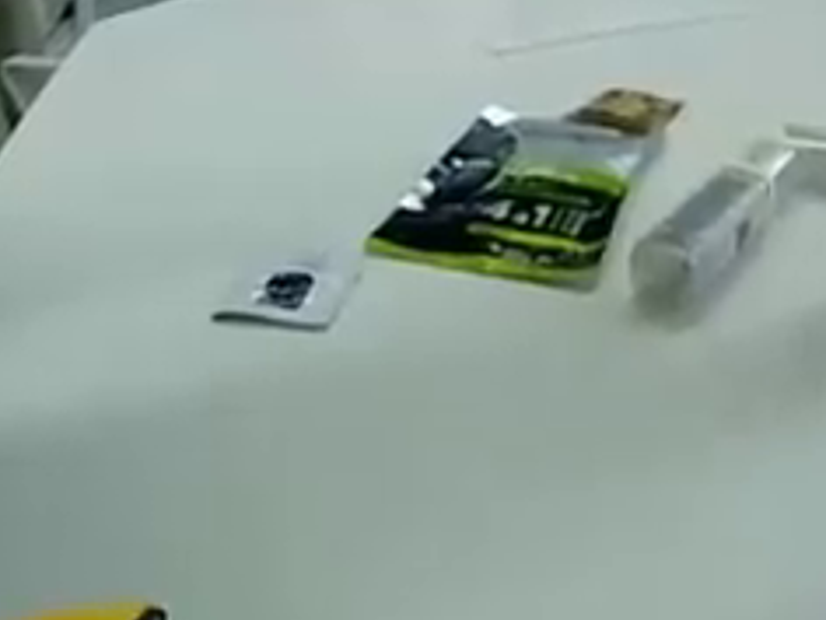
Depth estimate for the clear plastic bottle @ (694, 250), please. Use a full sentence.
The estimated depth of the clear plastic bottle @ (694, 250) from the camera is 29.4 cm.
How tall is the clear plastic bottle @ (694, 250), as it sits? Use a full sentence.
As it sits, the clear plastic bottle @ (694, 250) is 3.1 cm tall.
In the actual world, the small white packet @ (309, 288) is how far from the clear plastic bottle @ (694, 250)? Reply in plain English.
Straight-line distance, the small white packet @ (309, 288) to the clear plastic bottle @ (694, 250): 17.6 cm.
